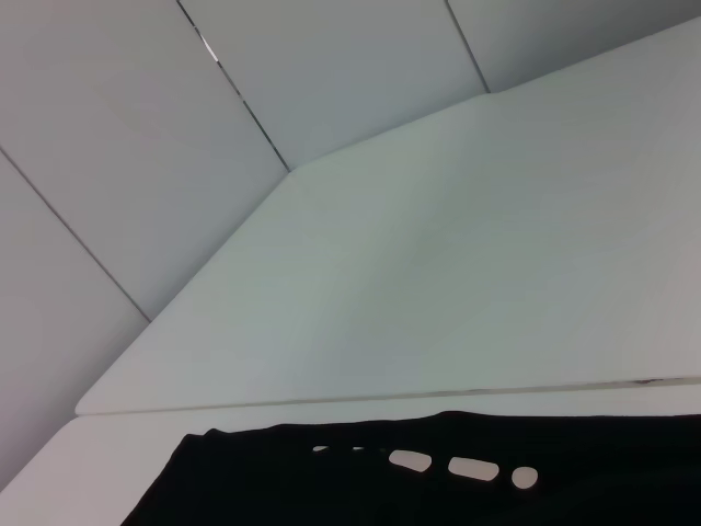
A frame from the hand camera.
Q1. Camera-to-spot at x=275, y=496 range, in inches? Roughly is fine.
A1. 19

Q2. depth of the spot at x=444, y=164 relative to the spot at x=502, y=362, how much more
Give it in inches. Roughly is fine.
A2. 15

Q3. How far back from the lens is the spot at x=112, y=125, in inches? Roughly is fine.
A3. 39

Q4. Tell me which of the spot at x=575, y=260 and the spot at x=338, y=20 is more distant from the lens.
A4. spot at x=338, y=20

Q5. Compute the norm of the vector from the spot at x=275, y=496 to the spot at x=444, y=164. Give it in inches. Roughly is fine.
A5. 20

